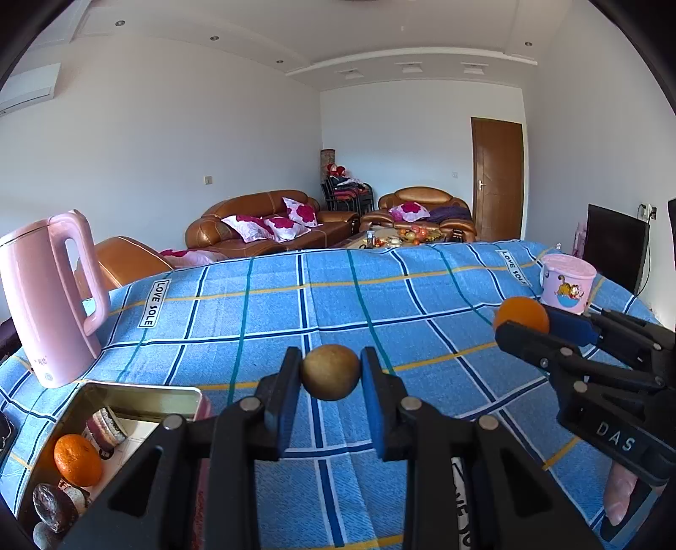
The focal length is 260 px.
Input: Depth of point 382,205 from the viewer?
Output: 3.70 m
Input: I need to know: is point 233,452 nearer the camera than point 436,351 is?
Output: yes
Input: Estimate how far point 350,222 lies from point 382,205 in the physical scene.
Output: 0.78 m
